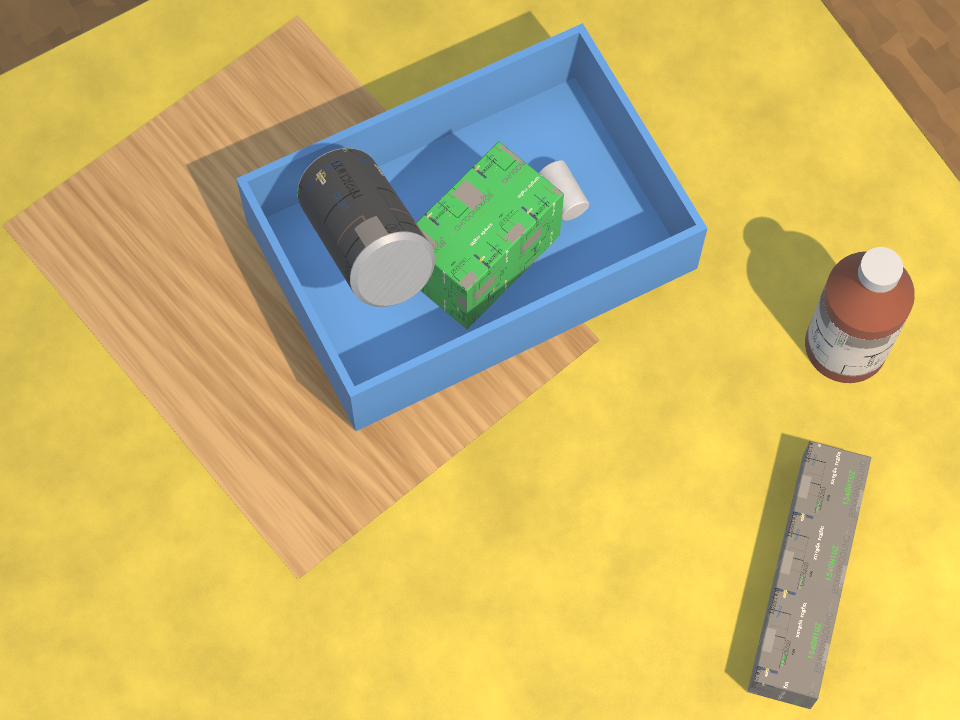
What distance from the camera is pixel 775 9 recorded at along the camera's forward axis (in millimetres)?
1720

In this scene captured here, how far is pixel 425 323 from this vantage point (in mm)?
1611

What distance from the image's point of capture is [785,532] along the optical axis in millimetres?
1543

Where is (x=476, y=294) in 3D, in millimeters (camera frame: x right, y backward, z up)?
(-3, -1563, 50)

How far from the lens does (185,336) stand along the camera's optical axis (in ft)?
5.28

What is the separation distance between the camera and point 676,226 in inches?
63.48

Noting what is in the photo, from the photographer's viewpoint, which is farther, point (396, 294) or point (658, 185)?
point (658, 185)

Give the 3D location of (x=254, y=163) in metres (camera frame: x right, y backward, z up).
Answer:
(-0.182, -1.664, 0.158)

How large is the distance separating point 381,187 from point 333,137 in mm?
89

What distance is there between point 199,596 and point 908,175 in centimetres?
65.5

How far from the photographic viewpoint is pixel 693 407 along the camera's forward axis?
1590 millimetres

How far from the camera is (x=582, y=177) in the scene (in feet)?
5.44

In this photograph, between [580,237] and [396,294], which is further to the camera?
[580,237]

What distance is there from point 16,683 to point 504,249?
481mm

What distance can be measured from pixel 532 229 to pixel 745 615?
33.0cm

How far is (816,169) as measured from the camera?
1666 millimetres

